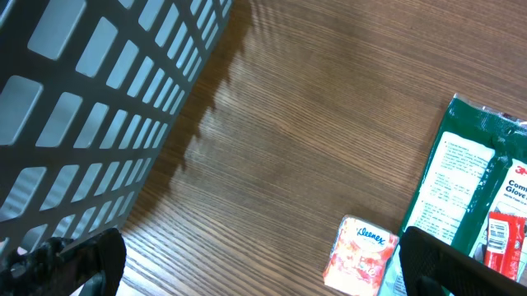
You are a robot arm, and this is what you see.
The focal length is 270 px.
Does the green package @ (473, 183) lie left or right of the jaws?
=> right
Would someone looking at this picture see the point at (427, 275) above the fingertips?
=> no
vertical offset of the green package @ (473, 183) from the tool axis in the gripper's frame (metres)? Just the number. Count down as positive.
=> 0.082
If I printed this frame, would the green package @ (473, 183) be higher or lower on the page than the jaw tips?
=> higher
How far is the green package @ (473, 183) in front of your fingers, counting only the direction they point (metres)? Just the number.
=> 0.162
